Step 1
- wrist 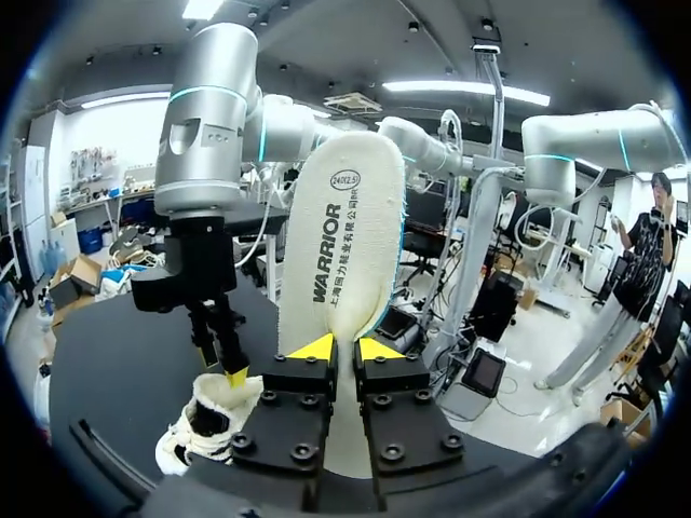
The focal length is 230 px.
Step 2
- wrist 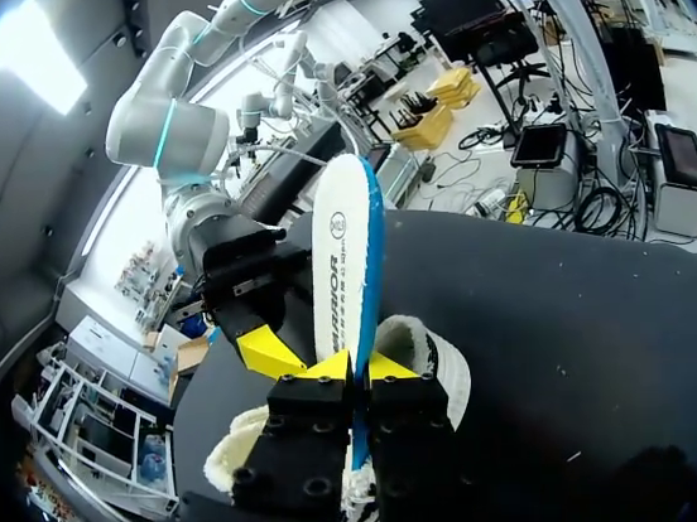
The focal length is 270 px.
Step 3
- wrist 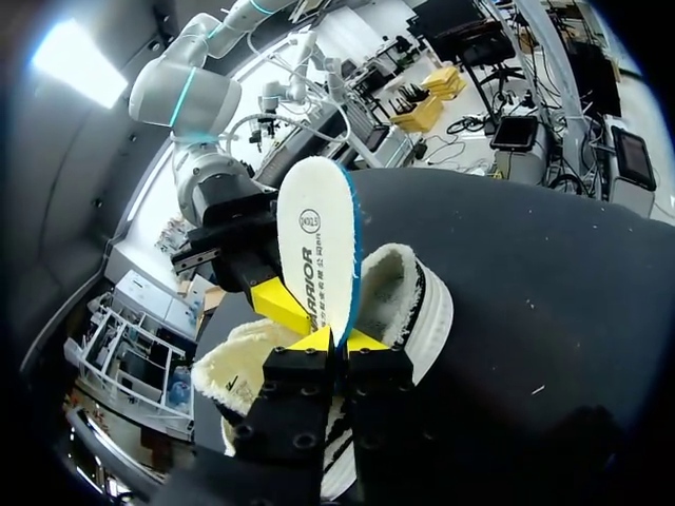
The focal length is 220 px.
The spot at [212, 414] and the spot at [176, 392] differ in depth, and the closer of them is the spot at [212, 414].
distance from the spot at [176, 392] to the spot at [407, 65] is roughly 307.8 inches
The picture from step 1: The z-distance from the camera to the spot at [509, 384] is 42.3 inches.
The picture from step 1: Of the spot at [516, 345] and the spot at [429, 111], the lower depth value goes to the spot at [516, 345].
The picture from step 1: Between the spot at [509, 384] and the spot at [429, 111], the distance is 206.8 inches.
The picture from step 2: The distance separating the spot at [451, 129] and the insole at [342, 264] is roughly 91.2 inches.
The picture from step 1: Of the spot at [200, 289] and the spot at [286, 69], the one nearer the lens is the spot at [200, 289].
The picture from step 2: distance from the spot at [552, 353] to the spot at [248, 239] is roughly 9.0 inches
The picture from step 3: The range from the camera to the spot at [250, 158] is 137.8 inches.
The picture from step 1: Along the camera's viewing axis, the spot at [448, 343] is 40.6 inches out.
